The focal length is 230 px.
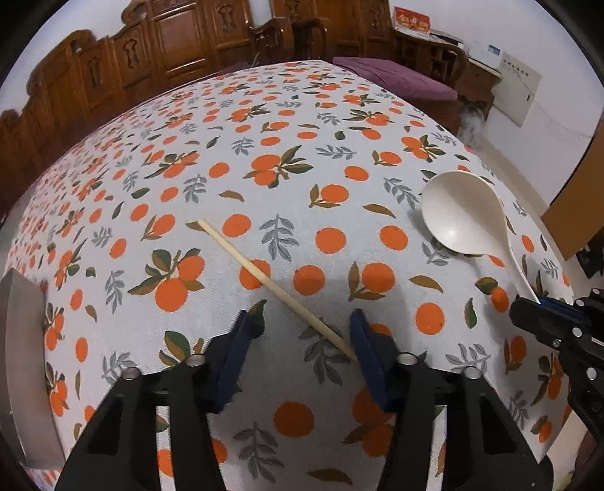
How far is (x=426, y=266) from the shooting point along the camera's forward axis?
14.2 centimetres

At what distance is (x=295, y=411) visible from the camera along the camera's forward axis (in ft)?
0.335

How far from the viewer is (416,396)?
0.186ft

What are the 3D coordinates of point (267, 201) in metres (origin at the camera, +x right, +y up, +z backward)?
(-0.027, 0.043, -0.174)

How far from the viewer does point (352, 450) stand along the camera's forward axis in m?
0.089

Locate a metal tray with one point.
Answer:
[22,358]

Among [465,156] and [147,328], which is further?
[465,156]

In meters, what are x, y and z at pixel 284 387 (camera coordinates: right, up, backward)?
(-0.009, -0.069, -0.109)

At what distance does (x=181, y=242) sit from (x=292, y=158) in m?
0.123

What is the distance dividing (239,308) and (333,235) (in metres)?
0.078

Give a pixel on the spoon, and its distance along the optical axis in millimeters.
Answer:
(460, 218), 124 millimeters

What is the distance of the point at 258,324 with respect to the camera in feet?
0.417

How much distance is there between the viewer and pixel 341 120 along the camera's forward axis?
24.2 centimetres

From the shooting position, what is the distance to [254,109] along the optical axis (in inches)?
10.49

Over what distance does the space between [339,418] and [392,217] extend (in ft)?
0.458

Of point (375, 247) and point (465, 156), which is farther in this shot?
point (465, 156)

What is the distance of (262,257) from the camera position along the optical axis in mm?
149

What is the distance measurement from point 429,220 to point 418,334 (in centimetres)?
7.4

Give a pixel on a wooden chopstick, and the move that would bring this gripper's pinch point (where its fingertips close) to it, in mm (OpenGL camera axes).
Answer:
(271, 287), offset (-17, 17, -5)

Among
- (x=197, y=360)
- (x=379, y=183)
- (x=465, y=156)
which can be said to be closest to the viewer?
(x=197, y=360)
